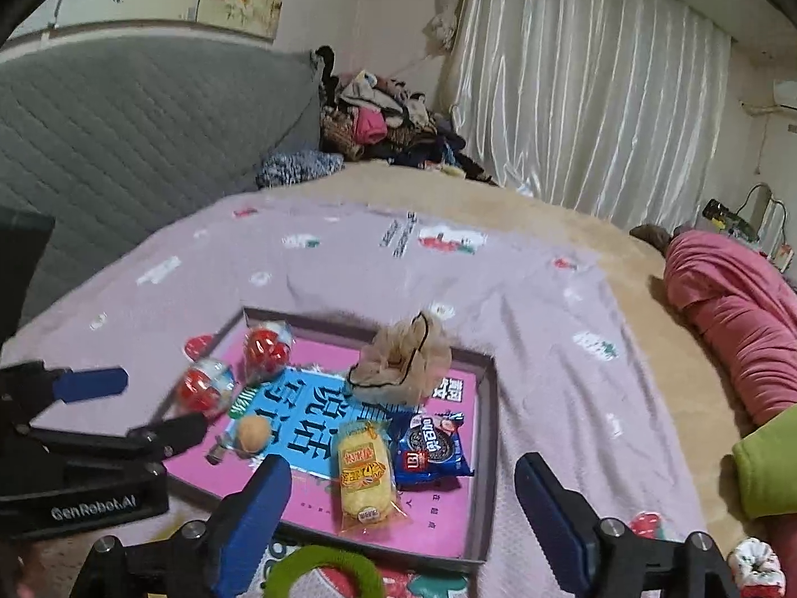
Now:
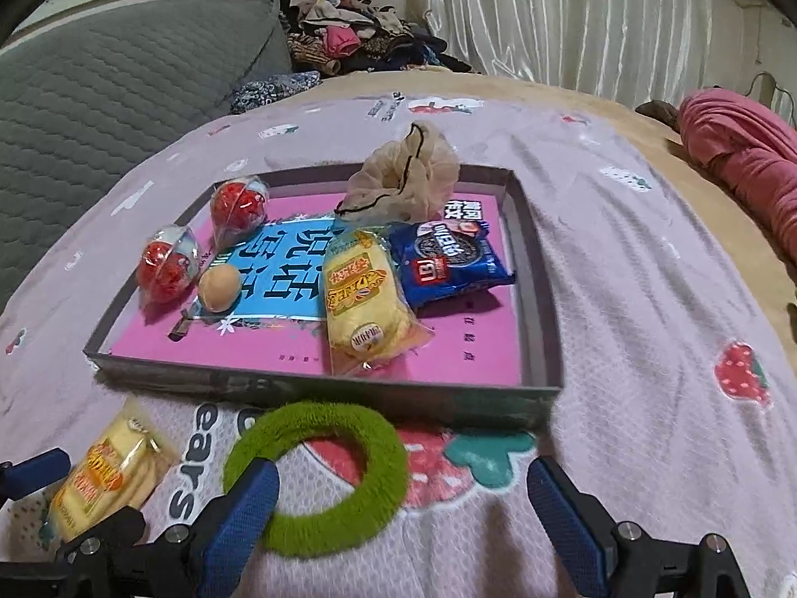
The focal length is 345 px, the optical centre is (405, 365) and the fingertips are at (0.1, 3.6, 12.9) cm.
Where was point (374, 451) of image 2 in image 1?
[365, 587]
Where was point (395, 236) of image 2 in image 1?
[393, 423]
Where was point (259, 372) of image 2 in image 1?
[288, 522]
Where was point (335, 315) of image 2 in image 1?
[347, 492]
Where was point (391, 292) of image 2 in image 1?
[387, 485]
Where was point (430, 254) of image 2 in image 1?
[417, 447]
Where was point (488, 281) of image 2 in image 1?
[454, 475]
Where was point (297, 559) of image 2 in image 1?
out of view
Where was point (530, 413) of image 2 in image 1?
[465, 569]
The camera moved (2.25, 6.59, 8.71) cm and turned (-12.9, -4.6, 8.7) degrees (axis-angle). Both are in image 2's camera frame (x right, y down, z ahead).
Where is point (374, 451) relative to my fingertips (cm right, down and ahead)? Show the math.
Same point in image 1: (365, 587)
Lens distortion: significant, but it mostly cancels in the depth
Corrected for the turn = (365, 587) rotated by (12.9, 4.6, -8.7) degrees = (420, 490)
Parallax in x = 420 - 374 = 46 px
Pixels from centre = 420 - 405 = 15 px
Depth = (focal length * move right - pixels from centre * move ahead) / parallax = (345 * 2.25 - 15 * 8.71) / 46 = (776.25 - 130.65) / 46 = 645.6 / 46 = 14.0 cm
Right of the camera = (x - centre x) * depth / focal length = (374 - 405) * 14.0 / 345 = -1.3 cm
Down from the camera = (y - centre y) * depth / focal length = (451 - 365) * 14.0 / 345 = 3.5 cm
Offset = (right, down, depth) - fingertips = (-1.3, 3.5, 14.0) - (0.1, 3.6, 12.9) = (-1.4, -0.1, 1.1) cm
Between the fingers? maybe
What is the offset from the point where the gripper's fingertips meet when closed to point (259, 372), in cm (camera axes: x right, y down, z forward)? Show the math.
Same point in image 1: (288, 522)
Lens distortion: significant, but it mostly cancels in the depth
Corrected for the turn = (288, 522) rotated by (12.9, 4.6, -8.7) degrees = (343, 446)
Parallax in x = 343 - 259 = 84 px
Pixels from centre = 343 - 405 = -62 px
Depth = (focal length * move right - pixels from centre * move ahead) / parallax = (345 * 2.25 - (-62) * 8.71) / 84 = (776.25 - (-540.02)) / 84 = 1316.27 / 84 = 15.7 cm
Right of the camera: about -7.1 cm
Down from the camera: about 0.4 cm
Offset = (right, down, depth) - fingertips = (-7.1, 0.4, 15.7) - (0.1, 3.6, 12.9) = (-7.2, -3.2, 2.8) cm
Between the fingers? no
